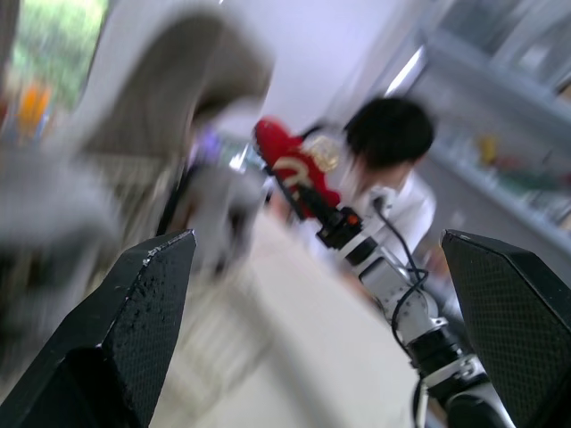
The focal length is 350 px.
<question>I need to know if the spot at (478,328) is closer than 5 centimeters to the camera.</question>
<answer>no</answer>
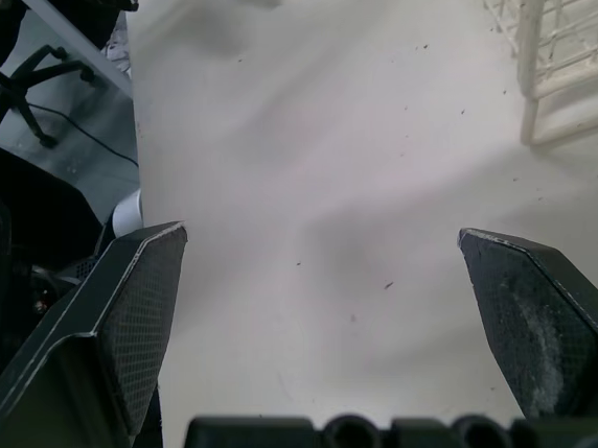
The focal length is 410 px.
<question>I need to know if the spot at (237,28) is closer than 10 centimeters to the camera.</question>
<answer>no</answer>
